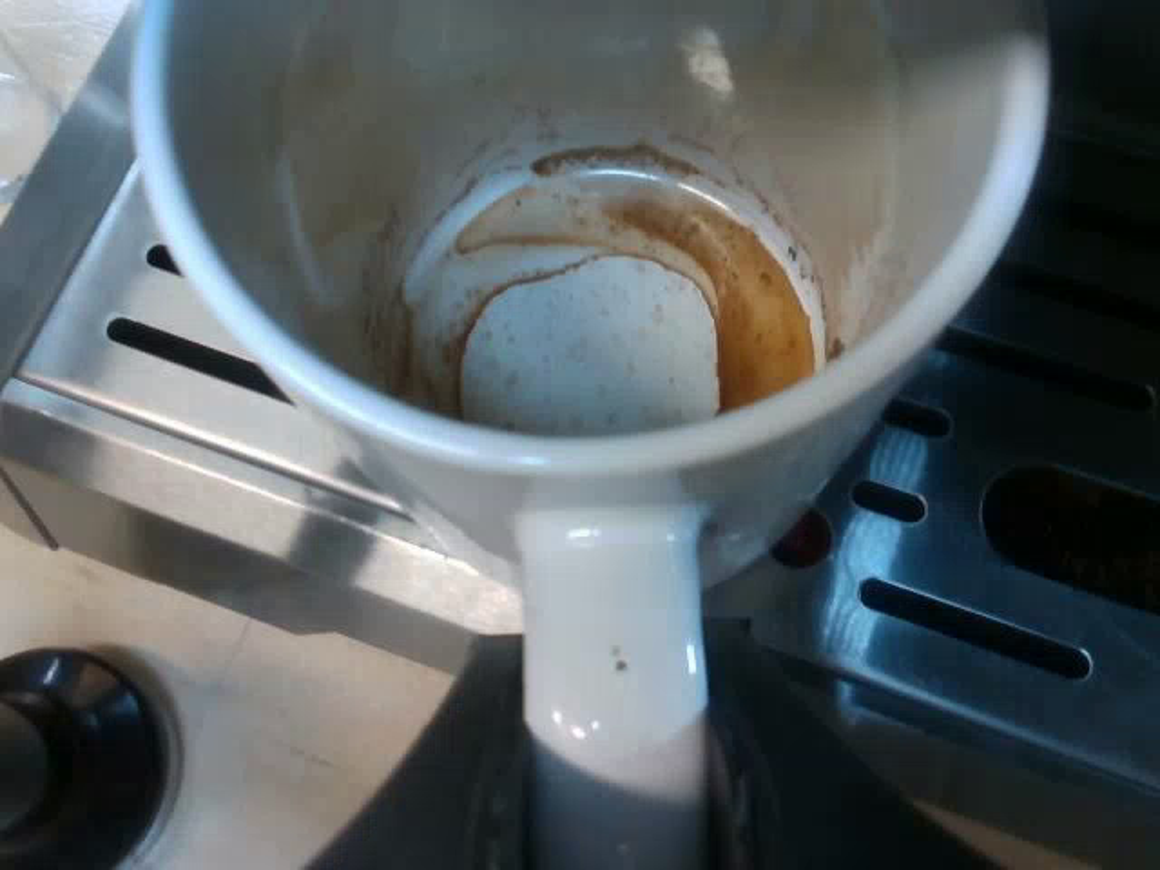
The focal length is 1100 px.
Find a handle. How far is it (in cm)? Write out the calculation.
Location: (613, 647)
Edge pixels: (523, 692), (705, 687)
Size in pixels = √((705 − 523)² + (692 − 687)²) = 182 px
Physical size ≈ 1.5 cm
Depth = focal length × physical size / size in pixels = 1100 × 1.5 / 182 = 9.1 cm
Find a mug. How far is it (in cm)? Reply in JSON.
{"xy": [316, 135], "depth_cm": 13.1}
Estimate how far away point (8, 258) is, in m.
0.21
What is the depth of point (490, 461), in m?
0.09
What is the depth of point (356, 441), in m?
0.10
